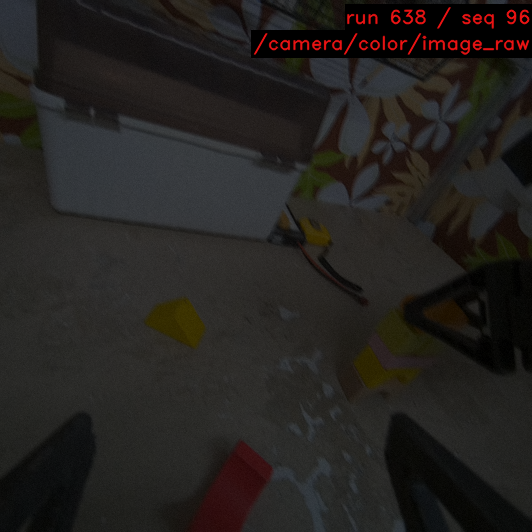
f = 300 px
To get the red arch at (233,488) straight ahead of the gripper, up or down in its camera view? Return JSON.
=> {"value": "down"}
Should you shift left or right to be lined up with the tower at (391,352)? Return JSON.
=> {"value": "right"}
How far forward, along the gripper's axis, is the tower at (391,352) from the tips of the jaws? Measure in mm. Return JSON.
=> {"value_mm": 145}
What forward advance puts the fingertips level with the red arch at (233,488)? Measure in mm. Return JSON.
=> {"value_mm": 58}
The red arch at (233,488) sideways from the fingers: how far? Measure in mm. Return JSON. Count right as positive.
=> {"right_mm": -3}
